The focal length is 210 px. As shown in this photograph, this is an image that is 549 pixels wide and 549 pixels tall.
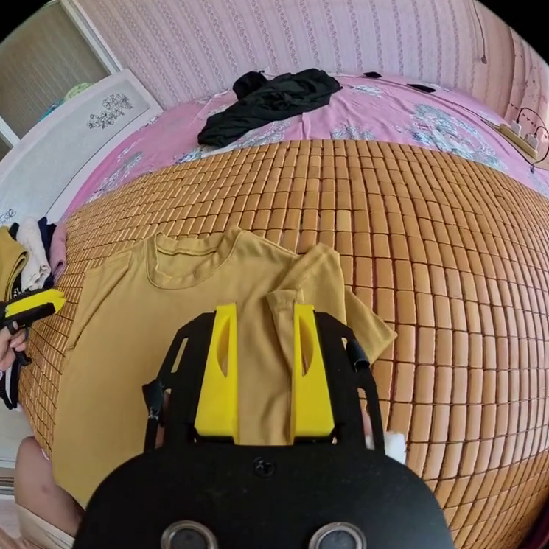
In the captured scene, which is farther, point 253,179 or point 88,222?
point 88,222

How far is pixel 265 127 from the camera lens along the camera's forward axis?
0.495 meters

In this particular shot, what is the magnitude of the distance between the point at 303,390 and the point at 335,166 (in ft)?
1.227

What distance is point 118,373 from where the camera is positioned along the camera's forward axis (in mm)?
224

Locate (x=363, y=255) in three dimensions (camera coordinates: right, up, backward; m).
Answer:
(0.107, 0.025, -0.238)

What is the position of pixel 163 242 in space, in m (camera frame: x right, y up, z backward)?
(-0.190, 0.061, -0.330)

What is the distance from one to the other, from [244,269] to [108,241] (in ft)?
1.279

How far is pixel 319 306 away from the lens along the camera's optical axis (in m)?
0.217

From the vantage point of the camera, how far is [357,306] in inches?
8.19

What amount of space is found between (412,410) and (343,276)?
0.158 m

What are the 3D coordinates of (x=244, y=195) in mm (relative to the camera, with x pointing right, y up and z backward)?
(-50, 135, -343)

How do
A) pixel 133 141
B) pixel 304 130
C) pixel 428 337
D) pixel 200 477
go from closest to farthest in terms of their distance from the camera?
pixel 200 477 → pixel 428 337 → pixel 304 130 → pixel 133 141

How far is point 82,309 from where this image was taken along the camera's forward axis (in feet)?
1.022

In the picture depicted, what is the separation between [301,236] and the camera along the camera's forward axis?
0.271 meters

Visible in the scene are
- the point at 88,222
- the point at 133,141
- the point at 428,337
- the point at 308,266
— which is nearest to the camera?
the point at 428,337

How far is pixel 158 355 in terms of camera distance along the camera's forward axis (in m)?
0.227

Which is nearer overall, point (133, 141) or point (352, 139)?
point (352, 139)

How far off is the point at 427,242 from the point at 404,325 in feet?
0.402

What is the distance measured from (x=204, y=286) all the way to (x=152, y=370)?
0.131 m

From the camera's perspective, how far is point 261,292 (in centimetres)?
24.2

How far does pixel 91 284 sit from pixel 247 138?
50.5cm

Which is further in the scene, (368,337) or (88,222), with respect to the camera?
(88,222)

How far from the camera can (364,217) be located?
266 mm
